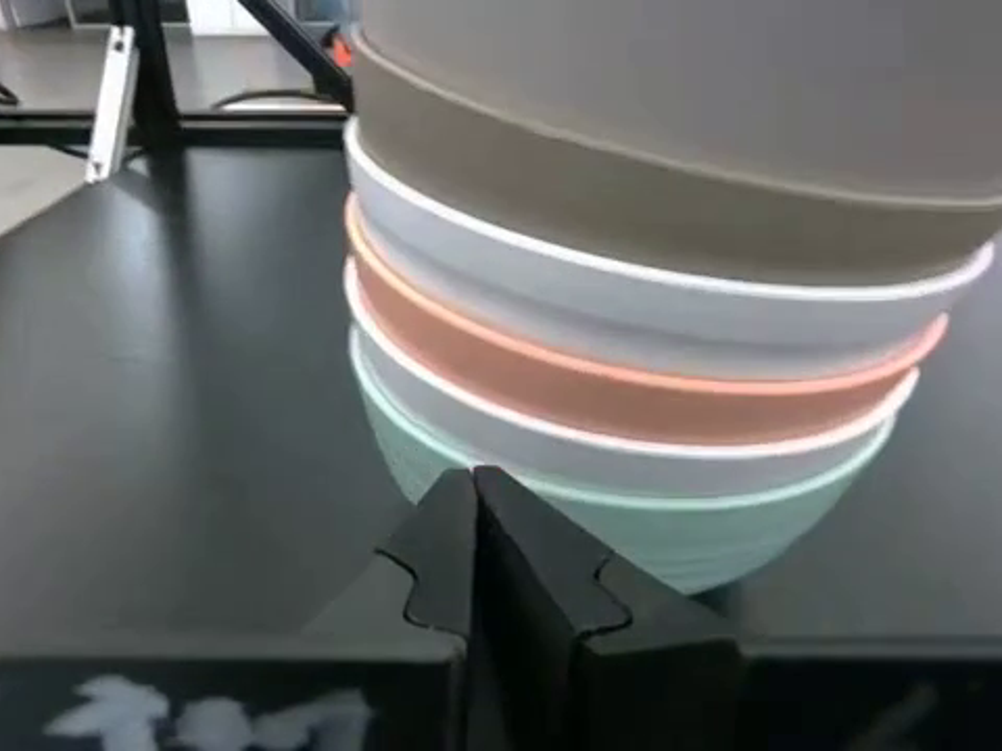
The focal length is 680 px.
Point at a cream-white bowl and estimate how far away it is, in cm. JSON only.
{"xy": [612, 311], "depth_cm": 11.6}
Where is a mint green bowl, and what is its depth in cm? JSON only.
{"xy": [700, 541], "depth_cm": 14.6}
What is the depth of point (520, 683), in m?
0.077
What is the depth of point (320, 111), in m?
0.642
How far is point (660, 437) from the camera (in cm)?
13.0
